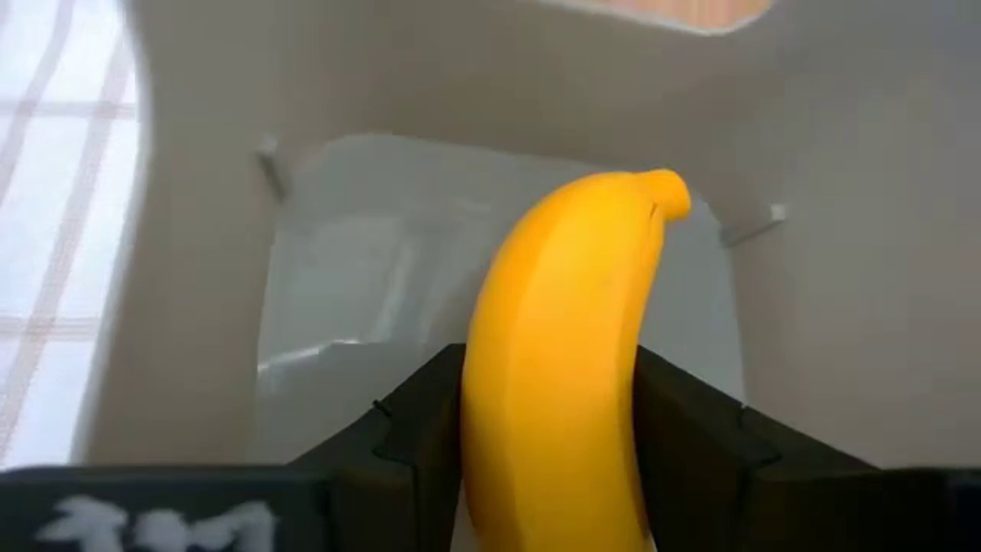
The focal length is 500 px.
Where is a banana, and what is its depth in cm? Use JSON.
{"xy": [546, 427], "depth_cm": 7.5}
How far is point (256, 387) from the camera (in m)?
0.118
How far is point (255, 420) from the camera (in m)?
0.116
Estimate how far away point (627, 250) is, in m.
0.082
